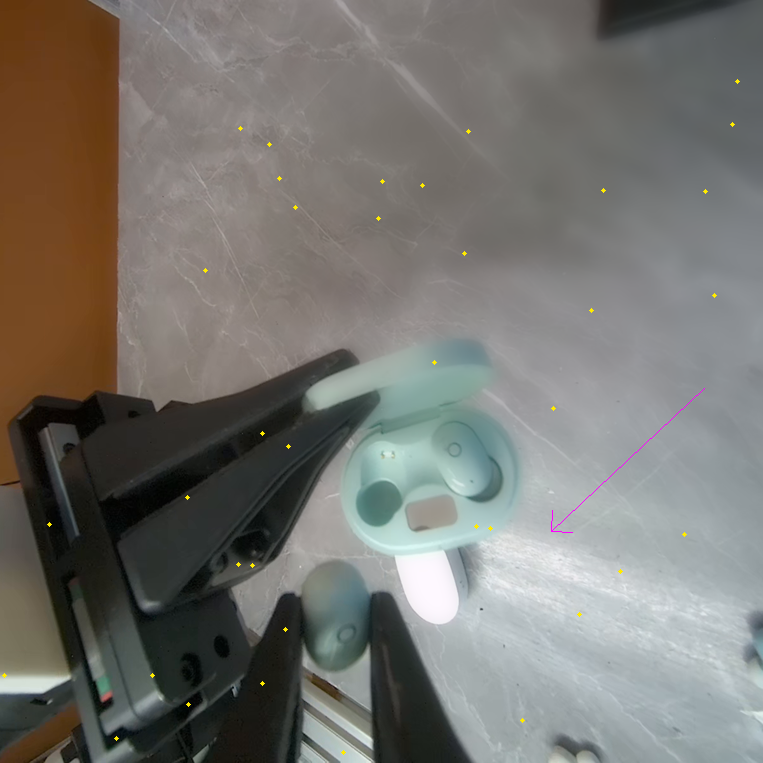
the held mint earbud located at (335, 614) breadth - 14 mm
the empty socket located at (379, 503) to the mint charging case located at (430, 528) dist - 19 mm
